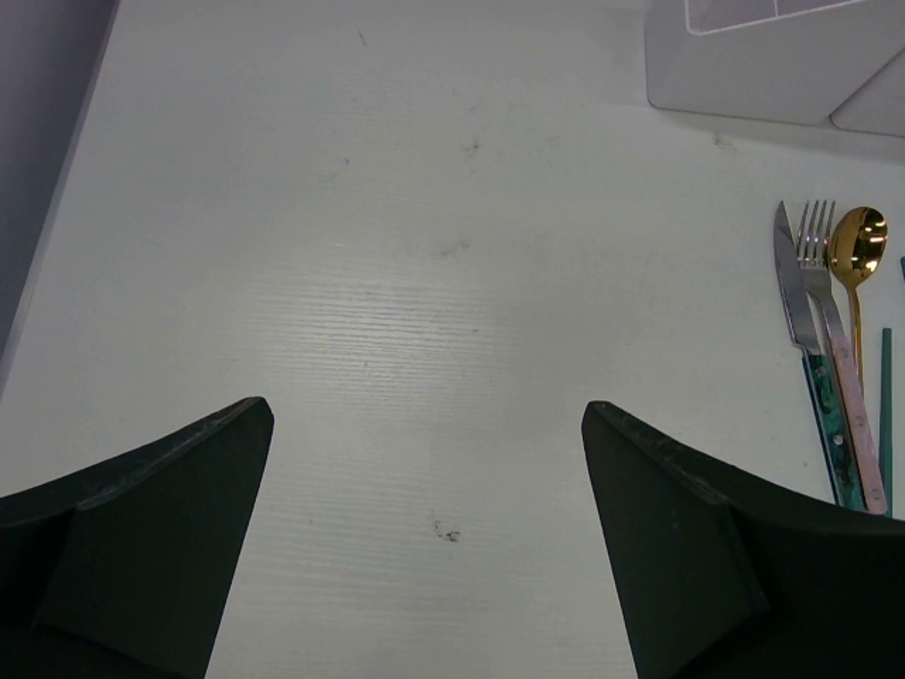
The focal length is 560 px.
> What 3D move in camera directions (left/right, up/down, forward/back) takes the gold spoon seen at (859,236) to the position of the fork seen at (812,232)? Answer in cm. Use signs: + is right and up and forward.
[-1.9, 0.7, 2.1]
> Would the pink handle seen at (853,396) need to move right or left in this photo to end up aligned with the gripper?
left
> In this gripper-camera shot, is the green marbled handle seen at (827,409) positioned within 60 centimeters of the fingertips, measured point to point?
yep
